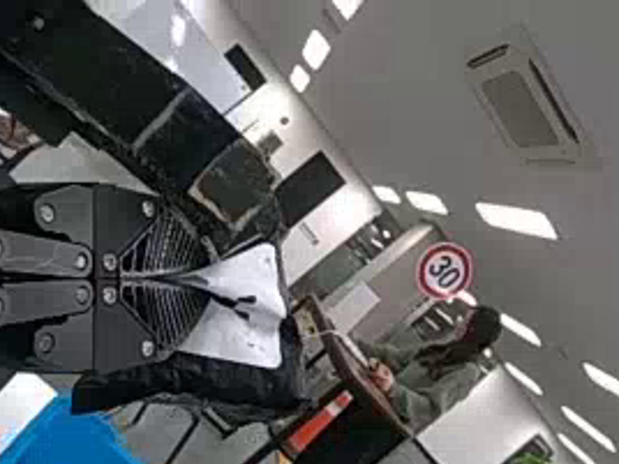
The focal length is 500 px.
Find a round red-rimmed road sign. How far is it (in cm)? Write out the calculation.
Pixel: (444, 268)
Endpoints: (444, 243), (444, 298)
Apparent span = 298 - 243 = 55 px
Actual span ≈ 46.2 cm
Depth = focal length × actual span / apparent span = 500 × 46.2 / 55 = 420.0 cm
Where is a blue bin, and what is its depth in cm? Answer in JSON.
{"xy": [68, 458], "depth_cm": 51.2}
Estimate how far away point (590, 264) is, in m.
3.830
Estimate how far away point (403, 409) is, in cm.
223.7
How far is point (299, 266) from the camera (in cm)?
715.2
